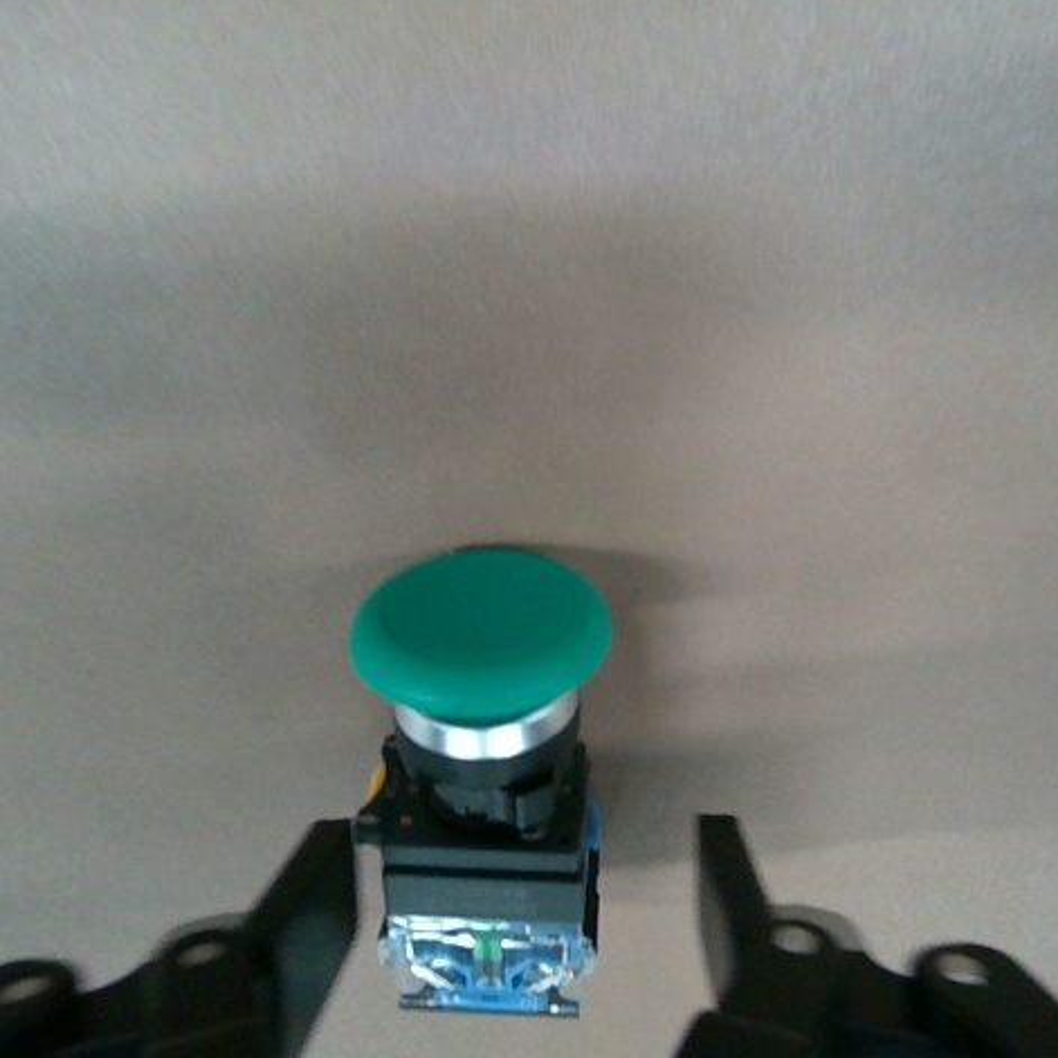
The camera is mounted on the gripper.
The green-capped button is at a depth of 5 inches.
